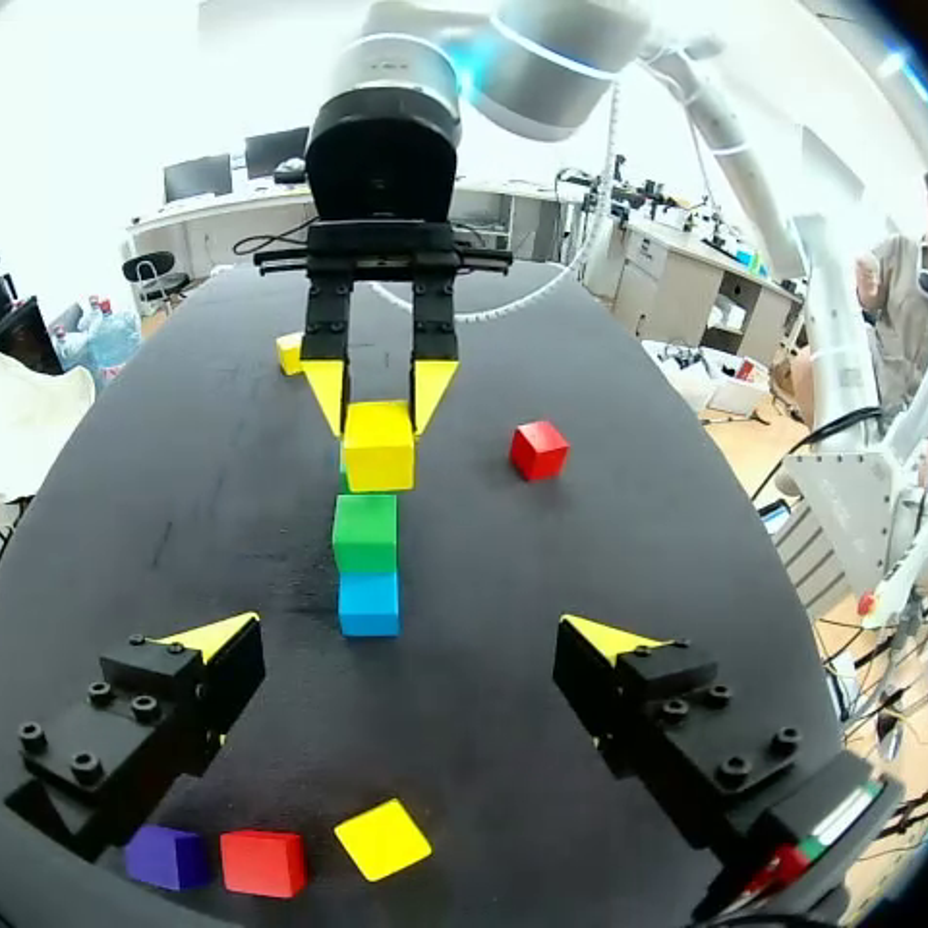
(1) Pulled directly away from the camera, would the yellow cube at pixel [377, 443] lead the way ahead of the red cube at pixel [536, 453]?
Solution: No.
(2) Should the photographer's focus distance for the red cube at pixel [536, 453] be set farther or nearer compared with that for the yellow cube at pixel [377, 443]?
Solution: Farther.
(3) Printed on a clear overhead transparency and flipped over, which side of the yellow cube at pixel [377, 443] would the red cube at pixel [536, 453] show up on, right or left?
Solution: Left.
(4) To guard the red cube at pixel [536, 453] against a sideways collision with the green cube at pixel [364, 521], on which side of the red cube at pixel [536, 453] should a bumper go, left or right?
Solution: Left.
